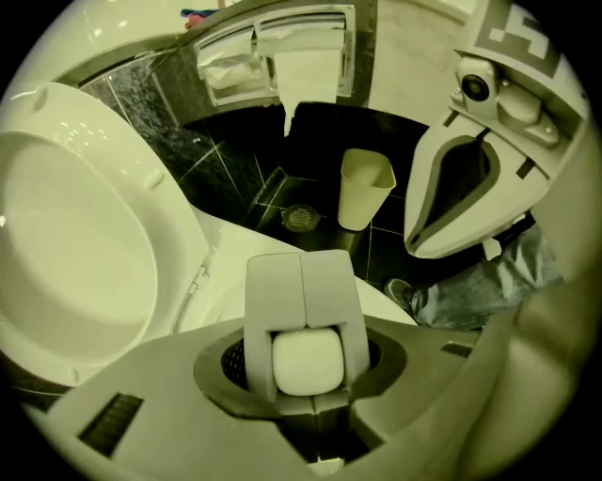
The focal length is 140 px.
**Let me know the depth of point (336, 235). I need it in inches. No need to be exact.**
Maybe 28 in.

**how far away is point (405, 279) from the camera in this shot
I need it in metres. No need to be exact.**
0.56 m, roughly.

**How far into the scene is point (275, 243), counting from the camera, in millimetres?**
270 mm, roughly.

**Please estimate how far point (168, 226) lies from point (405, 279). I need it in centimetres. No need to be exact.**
The distance is about 82 cm.

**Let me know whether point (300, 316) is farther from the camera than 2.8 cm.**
yes

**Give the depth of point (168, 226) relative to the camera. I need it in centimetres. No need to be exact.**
Around 15 cm.

